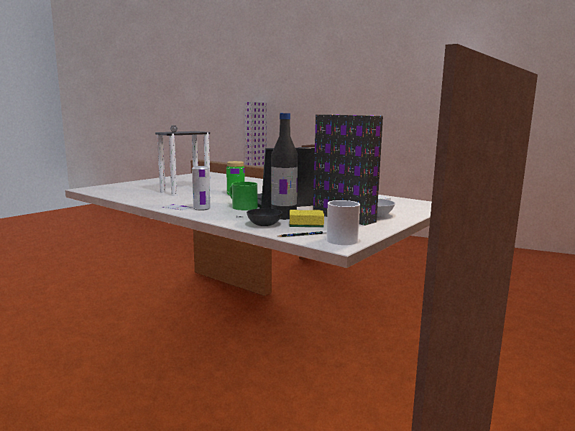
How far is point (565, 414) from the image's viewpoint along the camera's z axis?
1.794 m

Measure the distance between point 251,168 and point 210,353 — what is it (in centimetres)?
113.2

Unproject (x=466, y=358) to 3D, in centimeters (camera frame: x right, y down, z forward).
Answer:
(46.0, 37.0, 115.5)

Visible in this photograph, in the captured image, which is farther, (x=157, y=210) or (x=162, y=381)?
(x=162, y=381)

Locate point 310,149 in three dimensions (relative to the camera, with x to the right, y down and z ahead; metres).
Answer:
(0.071, -0.208, 1.399)

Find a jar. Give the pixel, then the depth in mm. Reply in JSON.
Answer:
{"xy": [234, 173], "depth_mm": 1614}

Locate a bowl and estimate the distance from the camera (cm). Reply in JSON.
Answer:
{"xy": [264, 220], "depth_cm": 119.1}

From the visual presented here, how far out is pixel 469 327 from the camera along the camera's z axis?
1.134 meters

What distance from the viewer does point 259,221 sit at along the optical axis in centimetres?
119.6

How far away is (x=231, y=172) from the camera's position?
1.615m

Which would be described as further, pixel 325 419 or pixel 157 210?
pixel 325 419

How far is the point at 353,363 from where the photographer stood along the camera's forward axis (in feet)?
7.027

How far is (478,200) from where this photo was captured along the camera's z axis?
1.016m

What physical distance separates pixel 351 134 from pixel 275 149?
0.217m

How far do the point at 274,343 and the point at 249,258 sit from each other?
29.29 inches

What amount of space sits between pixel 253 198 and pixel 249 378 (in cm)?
98.4

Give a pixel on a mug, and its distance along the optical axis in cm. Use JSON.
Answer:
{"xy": [343, 222], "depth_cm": 104.6}

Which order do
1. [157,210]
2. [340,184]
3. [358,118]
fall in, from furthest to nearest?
[157,210]
[340,184]
[358,118]

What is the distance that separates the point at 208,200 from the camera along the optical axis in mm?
1403

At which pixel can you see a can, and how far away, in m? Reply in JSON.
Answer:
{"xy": [200, 187], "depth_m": 1.381}

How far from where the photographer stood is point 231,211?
4.567 feet
